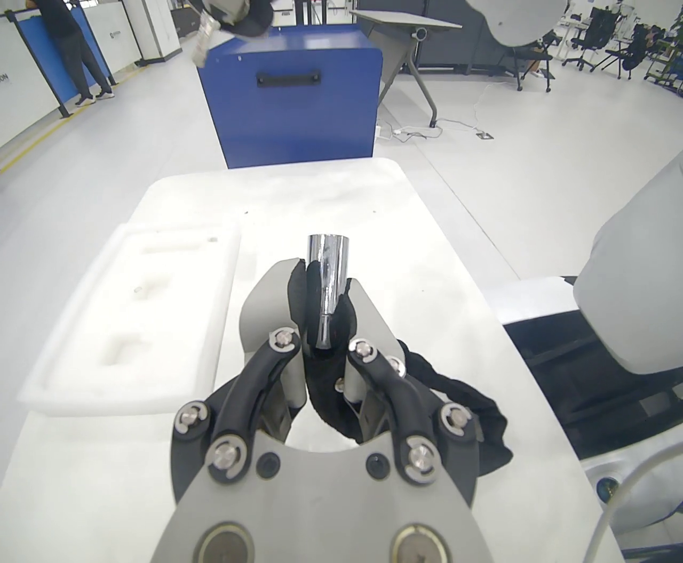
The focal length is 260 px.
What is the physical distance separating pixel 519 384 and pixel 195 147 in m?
2.577

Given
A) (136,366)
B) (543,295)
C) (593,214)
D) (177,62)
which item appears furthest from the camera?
(177,62)

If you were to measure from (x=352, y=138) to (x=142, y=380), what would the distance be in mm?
667

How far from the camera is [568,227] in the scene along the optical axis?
1398mm

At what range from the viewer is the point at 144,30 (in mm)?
3859

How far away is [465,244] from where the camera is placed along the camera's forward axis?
1.323 m

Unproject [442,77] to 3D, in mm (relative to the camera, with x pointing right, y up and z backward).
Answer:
(1557, 2810, -3275)

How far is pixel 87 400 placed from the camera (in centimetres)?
24.8

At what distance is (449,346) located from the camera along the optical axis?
0.315m

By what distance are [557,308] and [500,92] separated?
12.031ft

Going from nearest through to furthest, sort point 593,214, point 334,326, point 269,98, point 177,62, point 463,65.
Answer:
point 334,326
point 269,98
point 593,214
point 463,65
point 177,62

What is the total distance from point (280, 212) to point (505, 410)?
466 millimetres

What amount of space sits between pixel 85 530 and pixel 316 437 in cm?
22.7

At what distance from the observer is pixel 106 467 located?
9.20 inches

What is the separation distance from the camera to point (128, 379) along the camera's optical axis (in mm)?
264

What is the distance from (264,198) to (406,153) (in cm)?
182.1

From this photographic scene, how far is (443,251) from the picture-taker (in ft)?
1.395

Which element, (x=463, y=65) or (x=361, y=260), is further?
(x=463, y=65)

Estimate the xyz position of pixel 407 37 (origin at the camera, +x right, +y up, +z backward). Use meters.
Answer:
(0.605, 1.861, -1.789)

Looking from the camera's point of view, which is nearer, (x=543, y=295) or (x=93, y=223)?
(x=543, y=295)

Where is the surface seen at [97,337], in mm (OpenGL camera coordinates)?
(-284, -63, -302)

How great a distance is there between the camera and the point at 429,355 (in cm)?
30.8

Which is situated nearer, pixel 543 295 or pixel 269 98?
pixel 269 98
